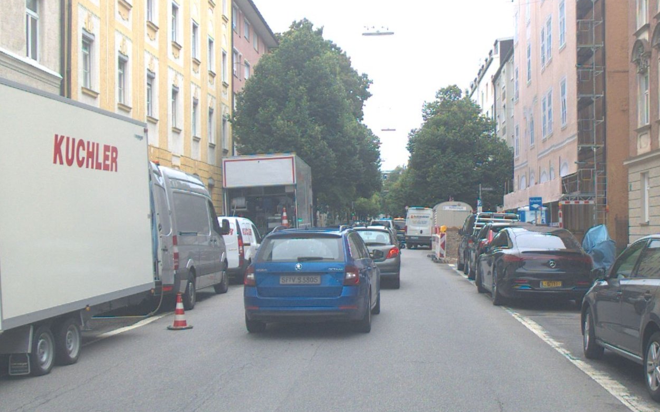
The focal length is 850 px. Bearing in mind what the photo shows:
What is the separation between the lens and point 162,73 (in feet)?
125

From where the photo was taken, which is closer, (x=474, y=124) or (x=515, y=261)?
(x=515, y=261)

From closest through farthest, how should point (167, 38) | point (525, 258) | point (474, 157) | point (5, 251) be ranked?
point (5, 251) → point (525, 258) → point (167, 38) → point (474, 157)

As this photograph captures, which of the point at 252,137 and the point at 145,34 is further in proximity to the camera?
the point at 252,137

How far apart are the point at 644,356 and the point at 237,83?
4933 cm

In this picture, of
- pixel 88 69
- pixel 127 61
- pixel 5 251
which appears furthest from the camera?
pixel 127 61

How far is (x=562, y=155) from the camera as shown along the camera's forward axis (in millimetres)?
39455

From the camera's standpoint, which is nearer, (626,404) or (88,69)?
(626,404)

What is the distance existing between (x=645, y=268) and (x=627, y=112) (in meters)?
29.4

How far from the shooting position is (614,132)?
35.9m

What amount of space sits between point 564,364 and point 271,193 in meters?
22.8

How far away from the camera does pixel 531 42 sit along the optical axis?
4810cm

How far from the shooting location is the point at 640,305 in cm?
727

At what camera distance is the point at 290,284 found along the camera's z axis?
36.2 ft

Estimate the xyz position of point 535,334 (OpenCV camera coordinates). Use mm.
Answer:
(2895, 1723, 11903)

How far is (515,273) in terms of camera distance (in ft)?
52.0

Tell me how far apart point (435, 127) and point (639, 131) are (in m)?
31.5

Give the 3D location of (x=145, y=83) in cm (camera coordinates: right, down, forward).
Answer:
(-757, -480, 3538)

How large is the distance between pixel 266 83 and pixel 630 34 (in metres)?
21.6

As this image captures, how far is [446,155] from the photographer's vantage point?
6135 centimetres

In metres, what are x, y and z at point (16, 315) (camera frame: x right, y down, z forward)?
(-3.01, 1.01, 8.29)

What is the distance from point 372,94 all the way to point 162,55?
140ft

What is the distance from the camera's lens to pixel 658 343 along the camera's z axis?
767cm
